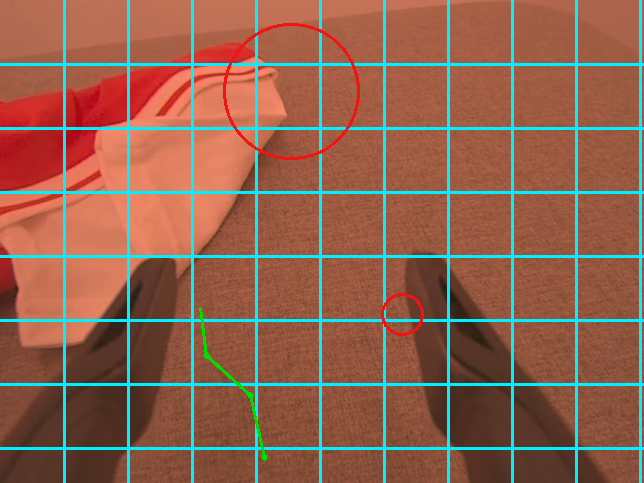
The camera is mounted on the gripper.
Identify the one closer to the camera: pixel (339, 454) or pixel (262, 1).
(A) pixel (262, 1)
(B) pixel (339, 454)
B
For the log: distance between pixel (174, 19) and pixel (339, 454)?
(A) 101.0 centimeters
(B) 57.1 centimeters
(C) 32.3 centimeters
B
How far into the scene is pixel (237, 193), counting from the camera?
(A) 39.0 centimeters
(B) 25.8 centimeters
B
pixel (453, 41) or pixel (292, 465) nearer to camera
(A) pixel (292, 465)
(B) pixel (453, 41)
A
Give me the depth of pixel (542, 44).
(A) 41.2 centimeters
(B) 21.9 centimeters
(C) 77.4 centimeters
A
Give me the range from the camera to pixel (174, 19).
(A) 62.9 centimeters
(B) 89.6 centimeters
A
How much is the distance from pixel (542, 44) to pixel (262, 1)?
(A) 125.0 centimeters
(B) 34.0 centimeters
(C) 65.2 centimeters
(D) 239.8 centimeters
B
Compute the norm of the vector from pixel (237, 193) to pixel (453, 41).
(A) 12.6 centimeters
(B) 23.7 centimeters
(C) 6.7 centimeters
B
